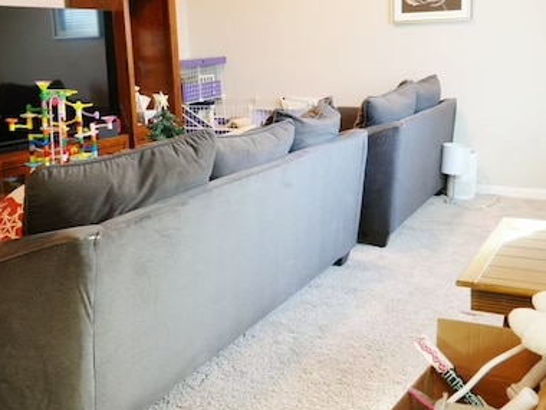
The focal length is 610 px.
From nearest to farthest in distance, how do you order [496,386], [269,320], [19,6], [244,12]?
1. [496,386]
2. [269,320]
3. [19,6]
4. [244,12]

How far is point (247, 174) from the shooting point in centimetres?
236

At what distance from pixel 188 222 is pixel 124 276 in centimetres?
32

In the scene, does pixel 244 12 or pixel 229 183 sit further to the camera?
pixel 244 12

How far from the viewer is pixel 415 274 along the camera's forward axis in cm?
320

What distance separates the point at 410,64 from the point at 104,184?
11.7ft

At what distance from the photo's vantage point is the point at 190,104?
17.6 feet

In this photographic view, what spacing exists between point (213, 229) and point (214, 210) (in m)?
0.07

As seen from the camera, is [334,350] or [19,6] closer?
[334,350]

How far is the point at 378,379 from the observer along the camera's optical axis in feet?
7.47

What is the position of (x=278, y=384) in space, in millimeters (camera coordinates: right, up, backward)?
(21, -653, -2277)

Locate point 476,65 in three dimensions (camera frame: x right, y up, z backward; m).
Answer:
(1.56, 1.07, -4.53)

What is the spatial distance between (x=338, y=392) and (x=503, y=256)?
0.87 meters

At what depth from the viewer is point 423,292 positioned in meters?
2.97

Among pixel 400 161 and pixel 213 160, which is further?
pixel 400 161

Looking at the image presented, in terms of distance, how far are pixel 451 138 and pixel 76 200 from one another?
3534 millimetres

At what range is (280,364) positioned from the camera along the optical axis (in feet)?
7.91

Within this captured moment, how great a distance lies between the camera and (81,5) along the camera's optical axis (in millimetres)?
4609

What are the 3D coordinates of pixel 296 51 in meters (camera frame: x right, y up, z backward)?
(0.21, 1.35, -5.28)

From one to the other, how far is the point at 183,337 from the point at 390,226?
5.95 ft

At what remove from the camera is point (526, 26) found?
429cm

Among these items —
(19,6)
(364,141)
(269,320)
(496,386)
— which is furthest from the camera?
(19,6)

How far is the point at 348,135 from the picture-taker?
3.18 metres
